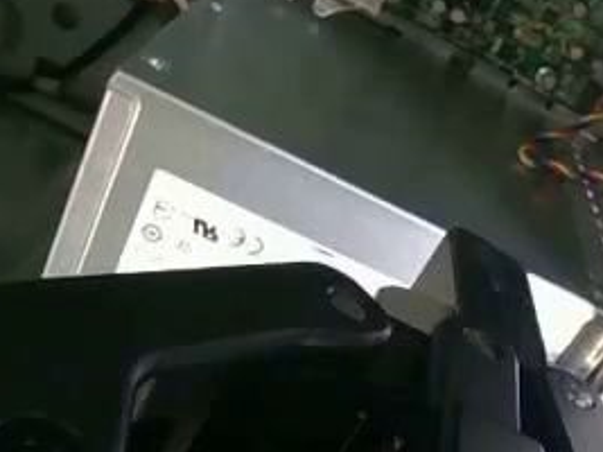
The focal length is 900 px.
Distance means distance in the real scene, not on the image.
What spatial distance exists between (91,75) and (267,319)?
0.298 metres

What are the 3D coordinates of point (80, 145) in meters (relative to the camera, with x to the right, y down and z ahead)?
(-0.089, -0.032, 0.391)

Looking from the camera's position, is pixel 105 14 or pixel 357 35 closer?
pixel 357 35

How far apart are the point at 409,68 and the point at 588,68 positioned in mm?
73

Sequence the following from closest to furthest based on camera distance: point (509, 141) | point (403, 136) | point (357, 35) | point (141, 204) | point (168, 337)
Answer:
point (168, 337), point (141, 204), point (403, 136), point (509, 141), point (357, 35)

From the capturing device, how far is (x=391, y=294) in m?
0.133

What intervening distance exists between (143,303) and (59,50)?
0.988 ft

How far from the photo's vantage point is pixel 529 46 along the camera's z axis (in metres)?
0.335

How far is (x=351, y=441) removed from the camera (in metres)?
0.111

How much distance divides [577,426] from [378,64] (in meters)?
0.212

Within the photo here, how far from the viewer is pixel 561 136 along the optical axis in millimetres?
301

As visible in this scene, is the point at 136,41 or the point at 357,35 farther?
the point at 136,41

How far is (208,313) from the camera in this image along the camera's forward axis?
0.098 metres

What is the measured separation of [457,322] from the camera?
0.118m

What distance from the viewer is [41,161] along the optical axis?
373mm

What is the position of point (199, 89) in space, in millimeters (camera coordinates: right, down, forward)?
(-23, -32, 223)

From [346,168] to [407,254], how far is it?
26 mm

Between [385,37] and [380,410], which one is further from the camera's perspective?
[385,37]

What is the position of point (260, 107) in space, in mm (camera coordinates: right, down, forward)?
(-9, -29, 231)

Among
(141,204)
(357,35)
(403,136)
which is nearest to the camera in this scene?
(141,204)

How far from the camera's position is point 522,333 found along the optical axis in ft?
0.415

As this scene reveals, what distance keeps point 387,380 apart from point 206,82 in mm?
136

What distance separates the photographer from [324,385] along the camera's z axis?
0.104 meters
